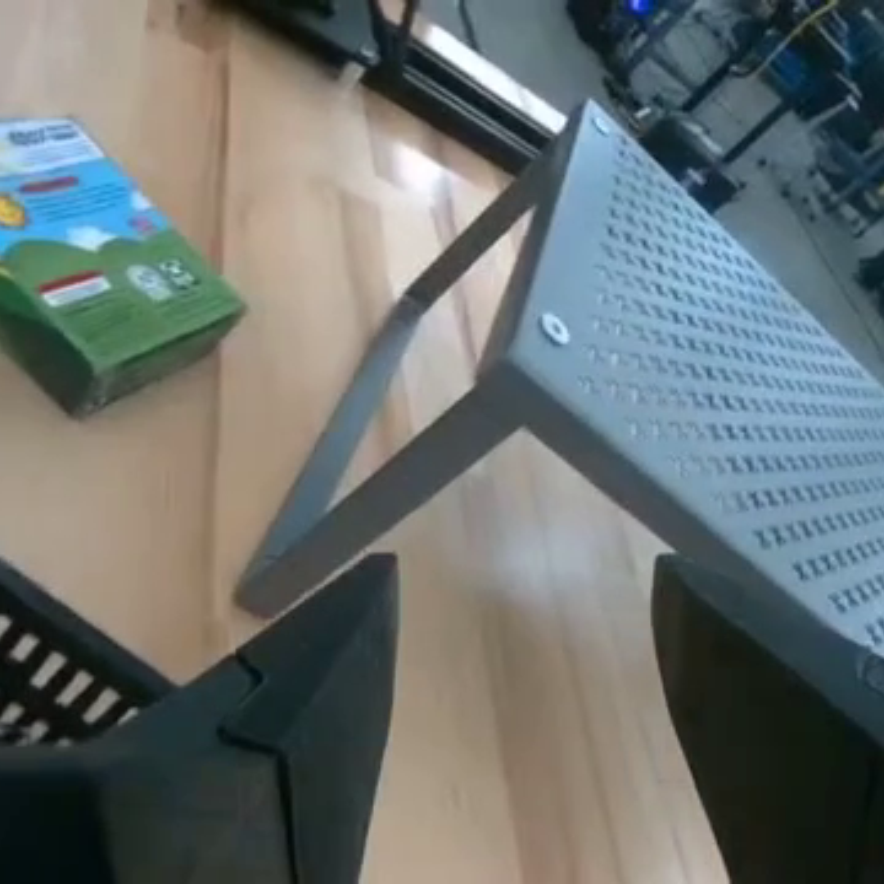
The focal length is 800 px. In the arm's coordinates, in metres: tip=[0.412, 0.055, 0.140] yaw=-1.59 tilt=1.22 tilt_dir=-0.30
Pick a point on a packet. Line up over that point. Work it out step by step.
Packet: pixel (55, 259)
Where the gripper would land: (129, 860)
Error right in the picture ≈ -0.082 m
Error up in the picture ≈ 0.154 m
Picture right, in the arm's axes = (cos(yaw), sin(yaw)) = (cos(-1.59), sin(-1.59)) = (-0.019, -1.000)
Picture up, in the arm's axes = (-sin(yaw), cos(yaw)) = (1.000, -0.019)
Move = error right × picture right + error up × picture up = -0.082 × (-0.019, -1.000) + 0.154 × (1.000, -0.019) = (0.156, 0.079) m
New position = tip + move = (0.412, 0.055) + (0.156, 0.079) = (0.568, 0.134) m
Length of the move = √(0.156² + 0.079²) = 0.175 m
Lined up before the move (within 0.02 m)? 0.175 ≥ 0.02, so no
